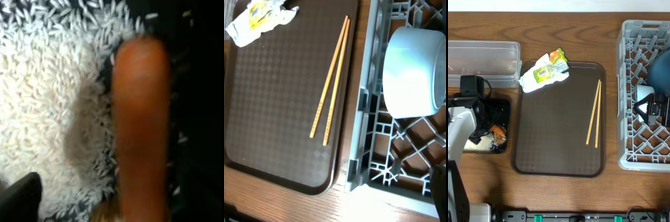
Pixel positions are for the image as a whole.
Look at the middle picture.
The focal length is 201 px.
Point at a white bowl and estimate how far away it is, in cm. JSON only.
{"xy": [417, 70], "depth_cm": 20.4}
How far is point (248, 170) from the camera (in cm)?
45.2
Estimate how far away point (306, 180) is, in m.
0.398
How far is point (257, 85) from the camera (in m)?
0.450
